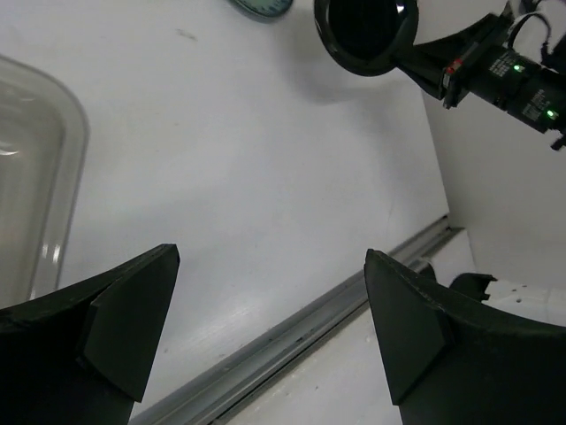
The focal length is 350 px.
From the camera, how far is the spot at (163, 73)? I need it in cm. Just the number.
39.9
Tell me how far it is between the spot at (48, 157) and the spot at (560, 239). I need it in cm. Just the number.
87.5
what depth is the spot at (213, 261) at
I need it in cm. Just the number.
41.6
